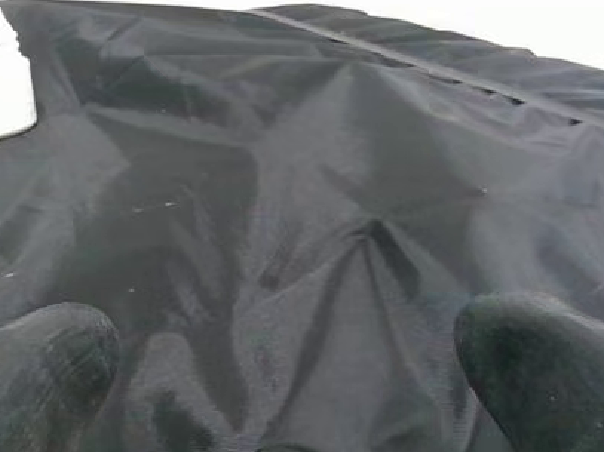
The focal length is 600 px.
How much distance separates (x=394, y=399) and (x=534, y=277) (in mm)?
46

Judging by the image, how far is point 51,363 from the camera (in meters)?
0.076

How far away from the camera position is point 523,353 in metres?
0.088

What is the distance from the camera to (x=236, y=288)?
0.148m

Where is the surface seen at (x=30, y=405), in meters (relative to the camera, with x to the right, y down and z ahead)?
(-0.033, 0.022, 0.069)

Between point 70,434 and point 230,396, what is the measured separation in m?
0.044

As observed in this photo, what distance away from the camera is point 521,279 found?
5.42 inches

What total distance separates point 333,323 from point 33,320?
2.70 inches

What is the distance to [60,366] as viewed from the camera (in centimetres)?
7.8

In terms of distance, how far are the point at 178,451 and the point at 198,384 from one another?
16 millimetres

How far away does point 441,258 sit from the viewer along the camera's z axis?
14.4 cm

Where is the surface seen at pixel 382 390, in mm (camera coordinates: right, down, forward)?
(16, 33, 119)

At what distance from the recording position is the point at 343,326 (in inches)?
5.19

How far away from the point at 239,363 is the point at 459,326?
4.7 cm

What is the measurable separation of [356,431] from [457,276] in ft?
0.147

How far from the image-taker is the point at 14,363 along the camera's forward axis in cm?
6.9

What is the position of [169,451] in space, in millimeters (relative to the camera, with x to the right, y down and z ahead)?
(-25, 42, 108)

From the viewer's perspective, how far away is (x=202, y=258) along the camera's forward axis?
159 millimetres
